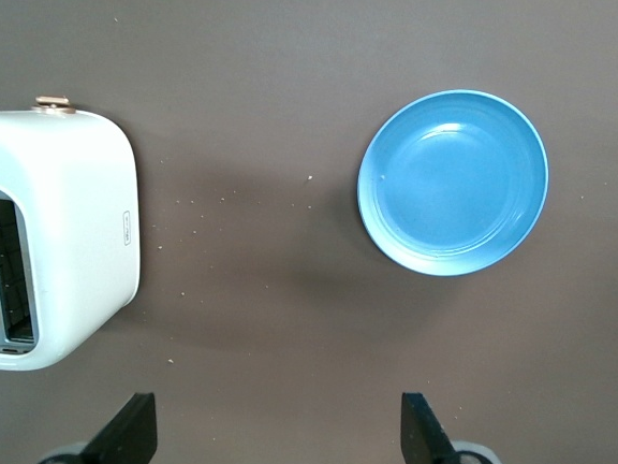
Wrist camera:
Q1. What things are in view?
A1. Plate, toaster, crumbs, gripper fingers

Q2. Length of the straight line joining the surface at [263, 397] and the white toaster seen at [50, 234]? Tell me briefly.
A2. About 13.6 inches apart.

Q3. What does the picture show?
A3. A blue plate and part of a white toaster sit on a crumb-strewn brownish-grey surface, with two dark gripper fingers at the bottom edge.

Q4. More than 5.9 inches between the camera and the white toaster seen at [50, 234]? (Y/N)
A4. Y.

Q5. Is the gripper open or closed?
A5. It's open

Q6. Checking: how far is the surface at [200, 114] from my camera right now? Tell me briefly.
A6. Depth: 17.9 inches.

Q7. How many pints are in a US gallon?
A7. There are 8 pints in a US gallon.

